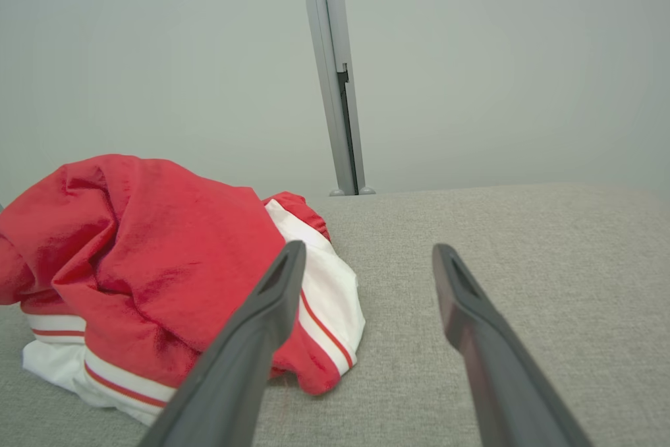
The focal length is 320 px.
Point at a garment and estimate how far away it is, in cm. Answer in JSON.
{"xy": [151, 257], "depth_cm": 20.3}
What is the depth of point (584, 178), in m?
0.67
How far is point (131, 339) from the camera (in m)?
0.18
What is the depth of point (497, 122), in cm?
63.0
